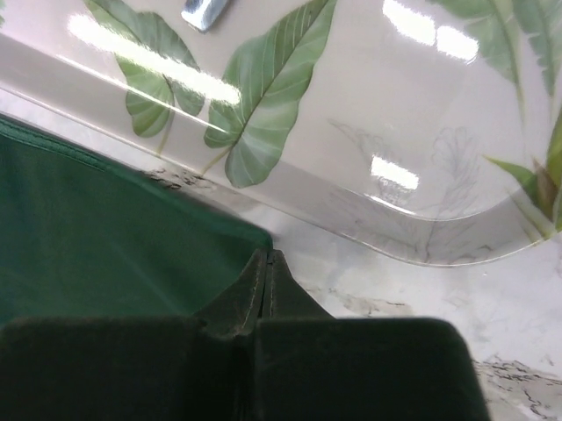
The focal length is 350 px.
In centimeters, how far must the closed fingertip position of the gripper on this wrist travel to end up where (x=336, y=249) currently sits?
3.2

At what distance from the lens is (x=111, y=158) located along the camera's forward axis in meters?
0.15

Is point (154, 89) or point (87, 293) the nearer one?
point (154, 89)

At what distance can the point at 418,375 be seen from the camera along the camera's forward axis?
0.03 metres

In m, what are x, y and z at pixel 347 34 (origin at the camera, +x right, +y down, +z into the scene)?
(0.020, -0.056, 0.108)

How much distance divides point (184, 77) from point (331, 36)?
5.3 centimetres

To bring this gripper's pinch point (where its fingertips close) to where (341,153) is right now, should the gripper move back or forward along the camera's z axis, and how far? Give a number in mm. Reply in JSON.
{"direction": "back", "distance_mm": 20}

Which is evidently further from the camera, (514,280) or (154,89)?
(514,280)

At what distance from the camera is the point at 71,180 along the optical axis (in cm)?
15.9

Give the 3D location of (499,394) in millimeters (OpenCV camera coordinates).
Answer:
(121, 103, 192)

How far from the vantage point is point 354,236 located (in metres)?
0.13

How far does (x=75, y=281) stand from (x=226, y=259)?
99mm

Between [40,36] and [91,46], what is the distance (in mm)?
19

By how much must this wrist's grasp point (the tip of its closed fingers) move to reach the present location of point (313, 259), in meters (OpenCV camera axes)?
(0.020, 0.002, 0.013)

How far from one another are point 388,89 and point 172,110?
0.08 m

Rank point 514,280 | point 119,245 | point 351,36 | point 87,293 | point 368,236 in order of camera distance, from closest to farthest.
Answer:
point 351,36 < point 368,236 < point 514,280 < point 119,245 < point 87,293

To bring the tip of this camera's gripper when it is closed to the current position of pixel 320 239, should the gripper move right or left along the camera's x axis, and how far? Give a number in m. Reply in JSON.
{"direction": "right", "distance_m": 0.023}

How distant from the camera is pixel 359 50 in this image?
0.11 m

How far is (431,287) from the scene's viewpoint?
0.16 meters

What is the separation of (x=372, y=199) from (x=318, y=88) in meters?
0.05

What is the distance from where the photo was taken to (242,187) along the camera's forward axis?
125mm

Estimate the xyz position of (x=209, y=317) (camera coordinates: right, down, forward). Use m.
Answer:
(-0.017, 0.024, 0.078)

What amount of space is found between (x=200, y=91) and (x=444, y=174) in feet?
0.31

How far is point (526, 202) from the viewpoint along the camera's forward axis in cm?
12.4

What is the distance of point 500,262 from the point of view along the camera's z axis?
0.486ft

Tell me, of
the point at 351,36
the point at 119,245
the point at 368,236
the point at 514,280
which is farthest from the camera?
the point at 119,245
